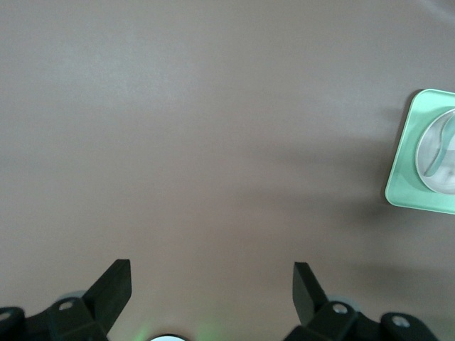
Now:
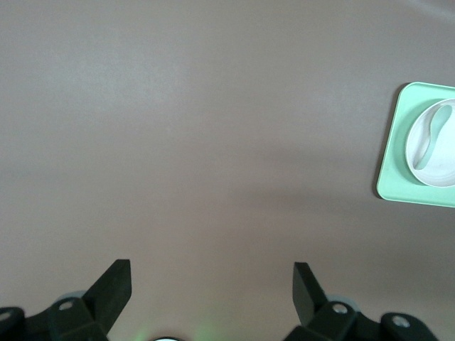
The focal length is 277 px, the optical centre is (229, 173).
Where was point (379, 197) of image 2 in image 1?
[387, 203]
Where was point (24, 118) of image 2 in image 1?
[35, 111]
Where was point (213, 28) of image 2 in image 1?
[229, 27]
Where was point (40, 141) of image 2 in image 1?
[51, 135]
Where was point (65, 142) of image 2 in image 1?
[76, 136]
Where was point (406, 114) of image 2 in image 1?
[418, 120]
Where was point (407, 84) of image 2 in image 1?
[421, 90]
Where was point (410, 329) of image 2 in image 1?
on the gripper
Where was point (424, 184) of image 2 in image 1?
[432, 191]
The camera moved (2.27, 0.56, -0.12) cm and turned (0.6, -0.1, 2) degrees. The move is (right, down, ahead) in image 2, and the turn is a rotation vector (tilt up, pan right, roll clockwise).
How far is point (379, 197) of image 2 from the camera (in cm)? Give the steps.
Same point in image 1: (387, 203)
Lens distortion: small
With the camera's turn undone = (387, 203) rotated by (-0.6, 0.1, -2) degrees = (389, 200)
Disparity in x = 389 - 379 = 10 px
Pixels from centre = 389 - 229 = 160 px
Depth = (focal length × move right - pixels from centre × move ahead) / disparity = (277 × 2.27 - 160 × (-0.12)) / 10 = (628.79 - (-19.2)) / 10 = 647.99 / 10 = 64.8 cm
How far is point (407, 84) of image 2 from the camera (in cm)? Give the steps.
Same point in image 1: (421, 90)
Lens distortion: small
With the camera's turn undone = (421, 90) rotated by (-0.6, 0.1, -2) degrees = (418, 86)
Disparity in x = 418 - 407 = 11 px
Pixels from centre = 418 - 229 = 189 px
Depth = (focal length × move right - pixels from centre × move ahead) / disparity = (277 × 2.27 - 189 × (-0.12)) / 11 = (628.79 - (-22.68)) / 11 = 651.47 / 11 = 59.2 cm
